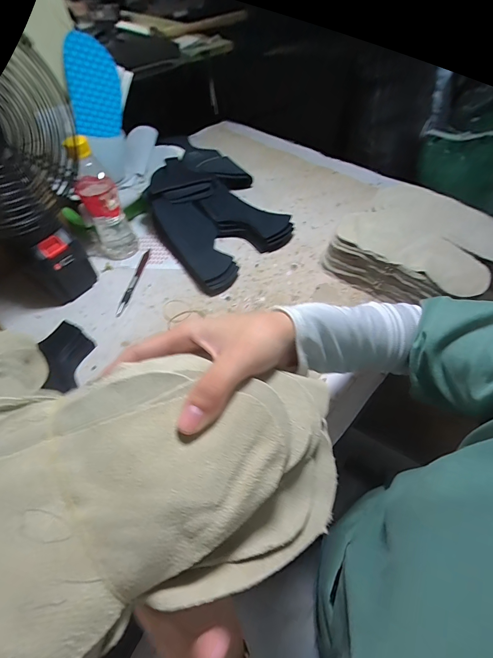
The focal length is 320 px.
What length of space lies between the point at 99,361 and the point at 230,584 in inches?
13.88

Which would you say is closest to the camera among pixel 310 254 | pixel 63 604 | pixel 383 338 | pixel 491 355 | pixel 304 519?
pixel 63 604

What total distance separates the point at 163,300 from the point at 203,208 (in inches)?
7.46

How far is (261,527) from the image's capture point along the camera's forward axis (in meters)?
0.181

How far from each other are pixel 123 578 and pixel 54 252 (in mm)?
426

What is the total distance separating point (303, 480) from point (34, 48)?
29.14 inches

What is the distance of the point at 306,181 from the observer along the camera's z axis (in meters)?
0.684

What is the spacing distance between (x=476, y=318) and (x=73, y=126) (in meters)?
0.716

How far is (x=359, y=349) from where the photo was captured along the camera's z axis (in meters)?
0.283

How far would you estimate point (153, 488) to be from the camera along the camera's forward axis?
15.6 cm

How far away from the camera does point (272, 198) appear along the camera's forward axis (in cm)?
64.8

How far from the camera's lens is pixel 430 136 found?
1.501 meters

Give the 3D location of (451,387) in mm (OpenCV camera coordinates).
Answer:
(191, 54, 295)

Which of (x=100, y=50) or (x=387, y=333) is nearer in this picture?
(x=387, y=333)

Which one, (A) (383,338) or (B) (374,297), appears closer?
(A) (383,338)

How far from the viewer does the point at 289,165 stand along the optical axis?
2.396 feet

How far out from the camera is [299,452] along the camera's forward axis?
0.626ft

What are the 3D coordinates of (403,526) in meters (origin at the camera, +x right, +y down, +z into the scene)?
(0.116, 0.145, 0.233)

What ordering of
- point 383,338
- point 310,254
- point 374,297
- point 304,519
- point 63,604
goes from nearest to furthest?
point 63,604
point 304,519
point 383,338
point 374,297
point 310,254

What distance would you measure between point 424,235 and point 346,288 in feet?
0.414

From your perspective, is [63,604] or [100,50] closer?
[63,604]

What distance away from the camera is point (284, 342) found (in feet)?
0.711

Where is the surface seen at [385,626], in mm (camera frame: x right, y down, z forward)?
(88, 188, 200)
